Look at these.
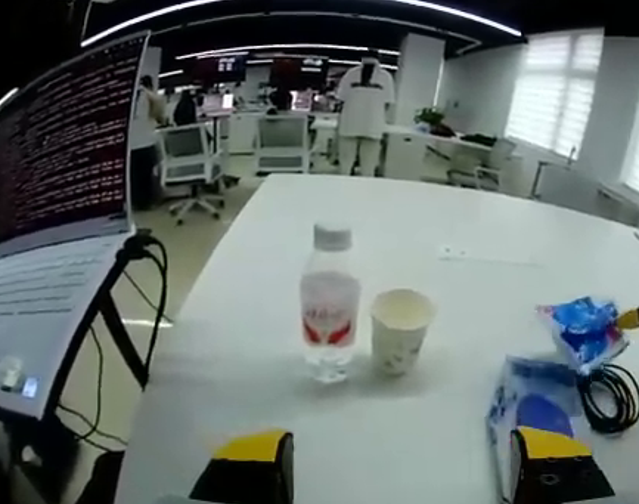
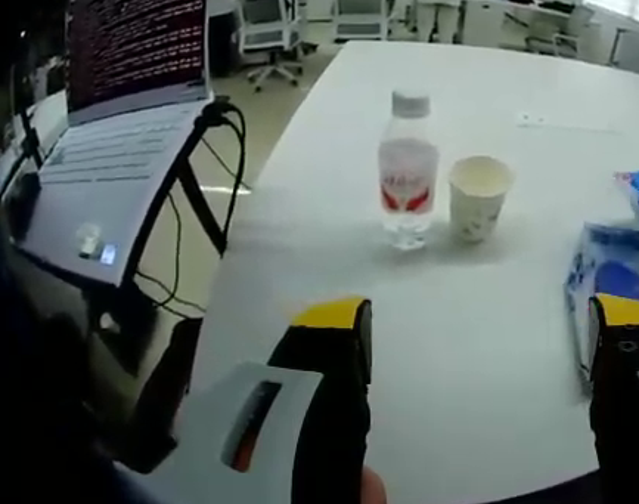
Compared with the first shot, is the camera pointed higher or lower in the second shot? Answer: lower
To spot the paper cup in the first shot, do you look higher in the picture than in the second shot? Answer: no
